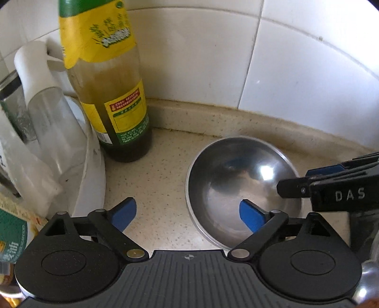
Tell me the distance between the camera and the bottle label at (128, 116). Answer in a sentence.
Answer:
In this image, the depth of the bottle label at (128, 116) is roughly 0.165m.
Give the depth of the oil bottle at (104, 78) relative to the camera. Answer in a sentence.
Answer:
The oil bottle at (104, 78) has a depth from the camera of 0.120m.
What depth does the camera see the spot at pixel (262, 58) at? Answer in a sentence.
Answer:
The spot at pixel (262, 58) has a depth from the camera of 0.158m.
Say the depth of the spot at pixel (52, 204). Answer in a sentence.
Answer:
The z-distance from the camera to the spot at pixel (52, 204) is 0.139m.
